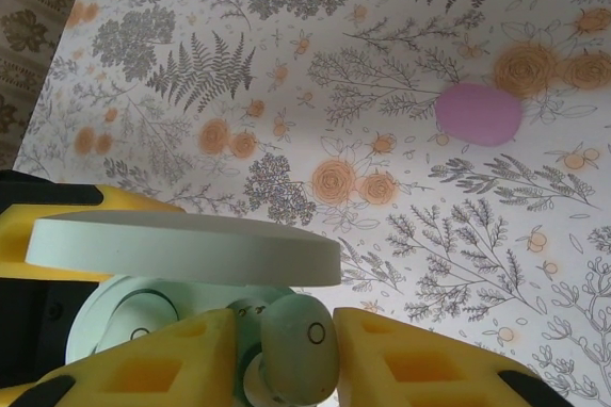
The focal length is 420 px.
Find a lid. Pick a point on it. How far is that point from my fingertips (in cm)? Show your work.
Where the fingertips would meet: pixel (283, 327), depth ≈ 9.3 cm
Lid: pixel (185, 247), depth ≈ 7.1 cm
Ahead = object depth - fingertip depth = 7.1 - 9.3 = -2.2 cm
Right of the fingertips ≈ -1.7 cm
Down from the fingertips ≈ -2.2 cm
Total distance = √(ahead² + right² + down²) = √((-2.2)² + (-1.7)² + (-2.2)²) = 3.5 cm
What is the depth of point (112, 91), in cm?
54.7
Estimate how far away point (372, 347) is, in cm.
7.1
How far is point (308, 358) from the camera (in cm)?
8.1
